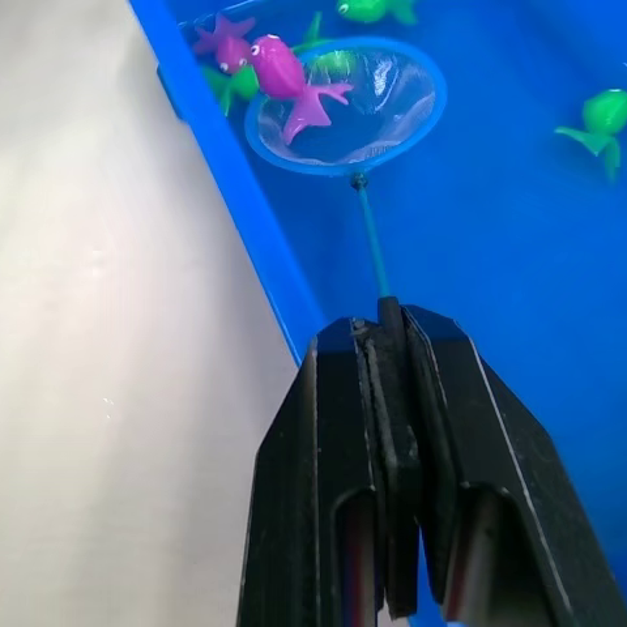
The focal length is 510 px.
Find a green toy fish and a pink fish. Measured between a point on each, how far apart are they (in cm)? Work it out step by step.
Green toy fish: at (606, 114), depth ≈ 20.2 cm
Pink fish: at (281, 75), depth ≈ 19.1 cm
Gap in the image plane ≈ 12.9 cm
Depth gap = 20.2 - 19.1 = 1.1 cm
Total distance = √(gap in the image plane² + depth gap²) = √(12.9² + 1.1²) = 12.9 cm
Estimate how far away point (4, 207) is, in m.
0.26
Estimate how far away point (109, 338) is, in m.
0.22
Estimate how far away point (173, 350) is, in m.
0.21
